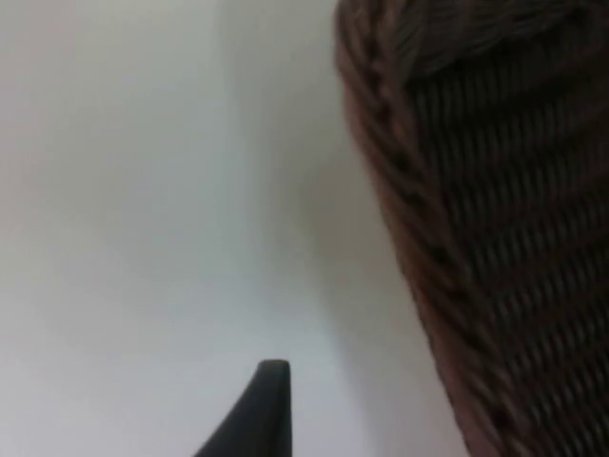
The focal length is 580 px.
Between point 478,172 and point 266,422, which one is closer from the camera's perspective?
point 266,422

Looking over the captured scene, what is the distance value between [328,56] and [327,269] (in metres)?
0.080

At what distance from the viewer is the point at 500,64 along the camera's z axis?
23.3cm

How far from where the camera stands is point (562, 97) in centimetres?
24.3

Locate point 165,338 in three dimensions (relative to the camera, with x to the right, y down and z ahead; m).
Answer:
(-0.050, 0.034, 0.203)

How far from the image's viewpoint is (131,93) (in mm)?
197

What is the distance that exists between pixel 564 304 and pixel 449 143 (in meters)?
0.087

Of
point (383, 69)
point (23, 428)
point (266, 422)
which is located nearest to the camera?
point (266, 422)

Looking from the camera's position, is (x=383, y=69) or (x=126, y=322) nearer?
(x=383, y=69)

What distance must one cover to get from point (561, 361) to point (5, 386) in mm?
214

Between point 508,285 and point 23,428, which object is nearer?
point 23,428

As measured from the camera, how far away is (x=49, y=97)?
18.9cm

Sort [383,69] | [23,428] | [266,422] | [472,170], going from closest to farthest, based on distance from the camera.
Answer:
1. [266,422]
2. [383,69]
3. [23,428]
4. [472,170]

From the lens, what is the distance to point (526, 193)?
0.239m

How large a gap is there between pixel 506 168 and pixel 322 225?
0.079 meters

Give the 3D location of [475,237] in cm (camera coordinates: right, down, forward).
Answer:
(6.7, -0.1, 23.3)

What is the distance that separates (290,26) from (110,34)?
63mm

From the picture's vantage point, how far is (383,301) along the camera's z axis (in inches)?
9.06

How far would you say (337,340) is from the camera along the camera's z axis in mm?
224

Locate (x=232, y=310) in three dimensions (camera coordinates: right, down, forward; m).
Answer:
(-0.027, 0.026, 0.210)

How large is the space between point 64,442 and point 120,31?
137mm

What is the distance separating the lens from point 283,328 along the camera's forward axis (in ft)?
0.711

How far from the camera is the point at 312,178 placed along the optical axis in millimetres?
219
